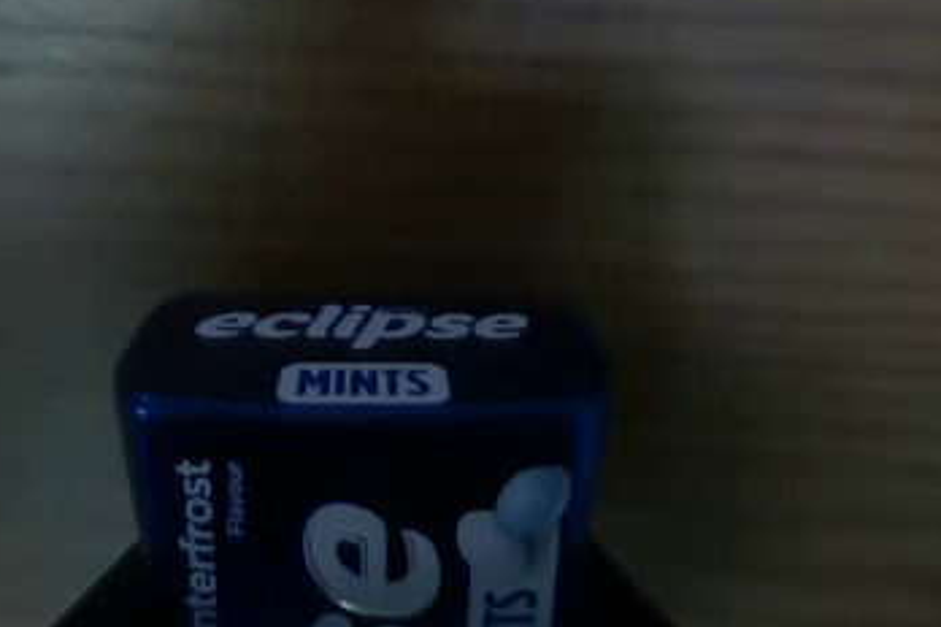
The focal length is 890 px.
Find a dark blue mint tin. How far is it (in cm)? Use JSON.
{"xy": [363, 436], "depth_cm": 6.4}
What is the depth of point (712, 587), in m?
0.116
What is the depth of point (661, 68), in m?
0.095
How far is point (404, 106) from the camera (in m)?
0.096
